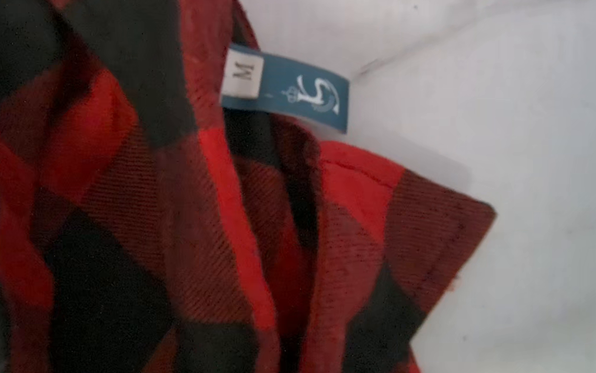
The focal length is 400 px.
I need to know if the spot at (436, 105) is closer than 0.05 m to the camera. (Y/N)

N

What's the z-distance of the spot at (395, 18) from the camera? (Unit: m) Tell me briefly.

The range from the camera to the spot at (395, 18) is 0.122 m.

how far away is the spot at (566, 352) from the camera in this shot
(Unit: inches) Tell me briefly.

The z-distance from the camera to the spot at (566, 352) is 4.8 in.

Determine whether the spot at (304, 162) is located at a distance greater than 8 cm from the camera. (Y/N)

Y

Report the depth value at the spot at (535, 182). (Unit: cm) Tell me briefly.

In camera coordinates, the spot at (535, 182) has a depth of 12.3 cm.

